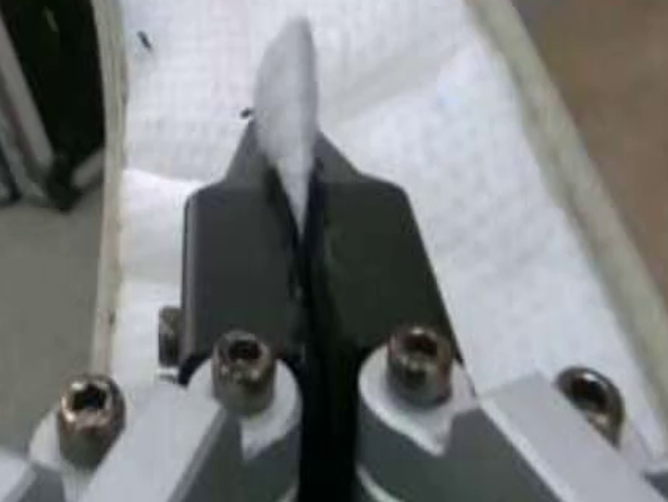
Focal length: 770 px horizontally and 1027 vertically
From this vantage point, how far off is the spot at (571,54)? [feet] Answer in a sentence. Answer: The camera is 4.2ft from the spot at (571,54).
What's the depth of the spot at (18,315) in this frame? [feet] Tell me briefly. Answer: Estimated at 4.2ft.
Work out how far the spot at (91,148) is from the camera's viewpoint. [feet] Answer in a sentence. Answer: It's about 5.2ft away.
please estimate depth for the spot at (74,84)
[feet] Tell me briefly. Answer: Maybe 5.1ft.
